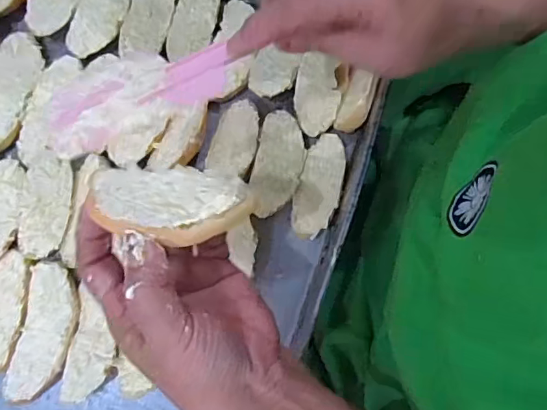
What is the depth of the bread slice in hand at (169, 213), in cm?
25.4
